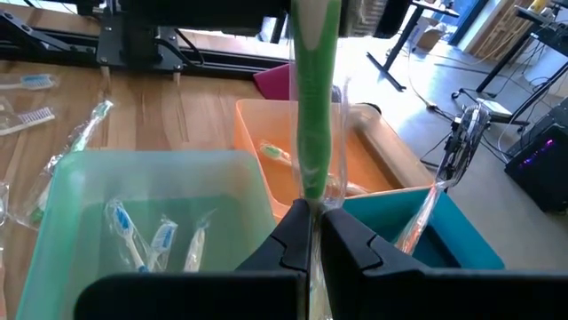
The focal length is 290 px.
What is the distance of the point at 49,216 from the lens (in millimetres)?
230

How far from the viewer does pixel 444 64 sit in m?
4.07

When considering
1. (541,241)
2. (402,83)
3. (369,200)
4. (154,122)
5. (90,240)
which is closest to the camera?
(90,240)

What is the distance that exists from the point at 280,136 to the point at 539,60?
5.90m

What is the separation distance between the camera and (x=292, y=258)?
6.2 centimetres

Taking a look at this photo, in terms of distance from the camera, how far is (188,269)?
27.5 centimetres

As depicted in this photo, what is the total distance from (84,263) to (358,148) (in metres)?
0.42

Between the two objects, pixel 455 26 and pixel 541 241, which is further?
pixel 455 26

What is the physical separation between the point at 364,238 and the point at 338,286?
0.047 ft

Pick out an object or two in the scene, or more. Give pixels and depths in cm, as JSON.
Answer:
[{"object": "green toothbrush", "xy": [314, 98], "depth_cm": 8.6}, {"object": "green handle", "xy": [312, 192], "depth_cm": 9.7}]

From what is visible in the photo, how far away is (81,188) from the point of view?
0.29 m

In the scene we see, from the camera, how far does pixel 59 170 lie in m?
0.26

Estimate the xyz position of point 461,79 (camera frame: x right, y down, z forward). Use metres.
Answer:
(2.296, -1.068, 3.813)

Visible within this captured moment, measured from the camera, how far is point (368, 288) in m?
0.05

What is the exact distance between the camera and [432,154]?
2225mm

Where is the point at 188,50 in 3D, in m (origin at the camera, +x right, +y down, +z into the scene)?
(-0.190, -0.204, 0.536)

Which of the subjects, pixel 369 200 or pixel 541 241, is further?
pixel 541 241

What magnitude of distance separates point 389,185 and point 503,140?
123.43 inches
